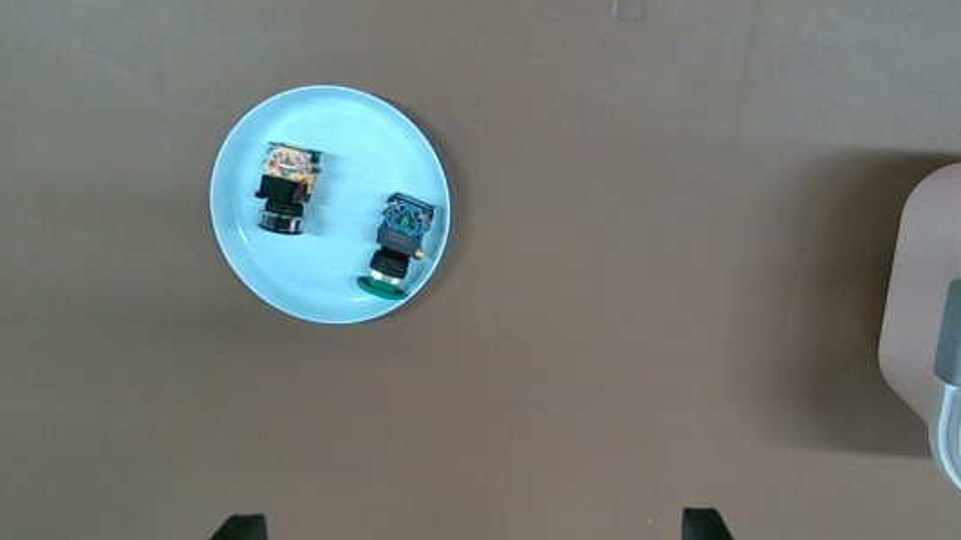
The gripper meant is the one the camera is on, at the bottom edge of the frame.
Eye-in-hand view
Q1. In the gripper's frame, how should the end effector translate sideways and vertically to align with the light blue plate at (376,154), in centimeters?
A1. 10.5 cm to the left, 11.1 cm up

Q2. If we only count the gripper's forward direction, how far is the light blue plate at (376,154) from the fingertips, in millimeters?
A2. 389 mm

